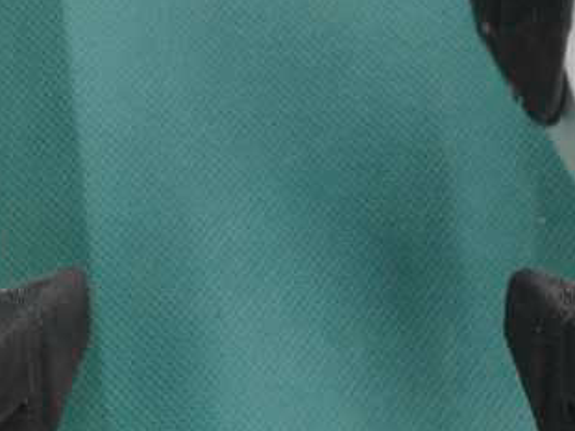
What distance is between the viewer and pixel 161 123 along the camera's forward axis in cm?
24.4

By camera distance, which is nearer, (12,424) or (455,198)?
(12,424)

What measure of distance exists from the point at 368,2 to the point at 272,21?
0.81 inches

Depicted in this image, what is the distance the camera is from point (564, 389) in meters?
0.138

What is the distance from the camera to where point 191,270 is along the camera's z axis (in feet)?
0.779

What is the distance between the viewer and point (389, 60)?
0.806ft

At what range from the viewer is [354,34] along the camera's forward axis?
247 millimetres

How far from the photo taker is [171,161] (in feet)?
0.794

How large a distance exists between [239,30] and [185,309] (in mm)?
60

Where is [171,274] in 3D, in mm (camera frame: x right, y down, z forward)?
(-24, 12, 237)

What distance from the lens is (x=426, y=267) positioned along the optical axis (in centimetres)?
23.7

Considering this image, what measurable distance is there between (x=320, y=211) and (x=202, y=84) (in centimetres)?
3.6

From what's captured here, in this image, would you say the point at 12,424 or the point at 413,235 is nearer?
the point at 12,424

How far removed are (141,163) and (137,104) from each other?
0.50 inches

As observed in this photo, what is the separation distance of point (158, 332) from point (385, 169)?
0.057 metres

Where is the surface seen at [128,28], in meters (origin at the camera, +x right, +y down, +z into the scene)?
(-0.033, -0.039, 0.248)

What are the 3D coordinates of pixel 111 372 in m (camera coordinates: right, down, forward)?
(-0.035, 0.031, 0.233)

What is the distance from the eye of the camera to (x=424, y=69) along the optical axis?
0.805 ft

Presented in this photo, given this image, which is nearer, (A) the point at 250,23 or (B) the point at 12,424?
(B) the point at 12,424

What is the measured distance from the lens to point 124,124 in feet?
0.799

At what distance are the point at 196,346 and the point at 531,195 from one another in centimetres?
7.4
